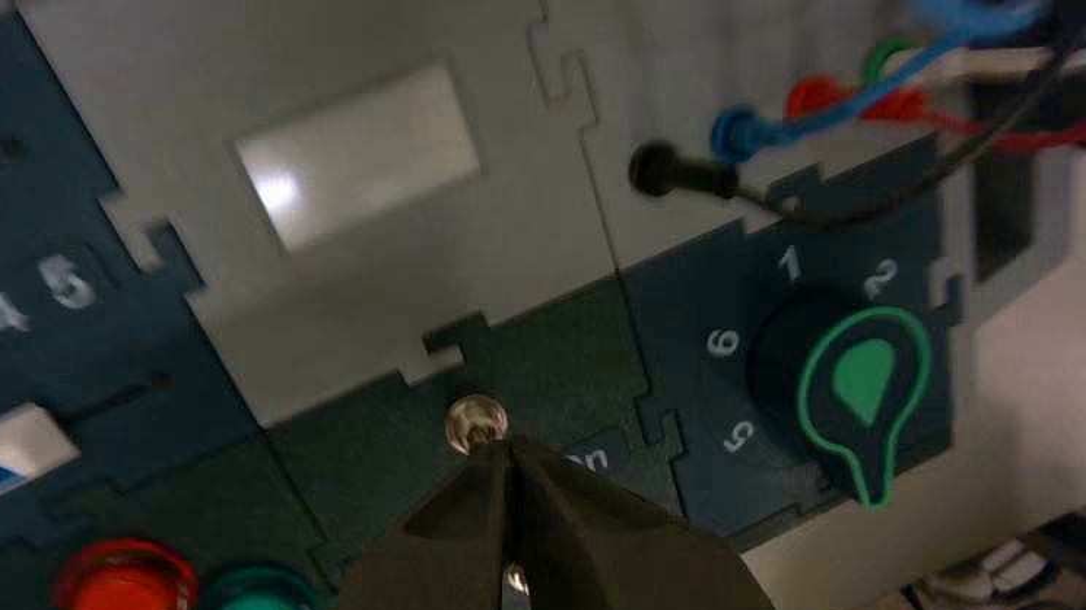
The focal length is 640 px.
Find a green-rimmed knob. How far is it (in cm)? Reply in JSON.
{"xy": [842, 353], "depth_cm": 16.5}
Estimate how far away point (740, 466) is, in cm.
19.5
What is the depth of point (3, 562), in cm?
15.2
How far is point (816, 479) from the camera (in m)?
0.204
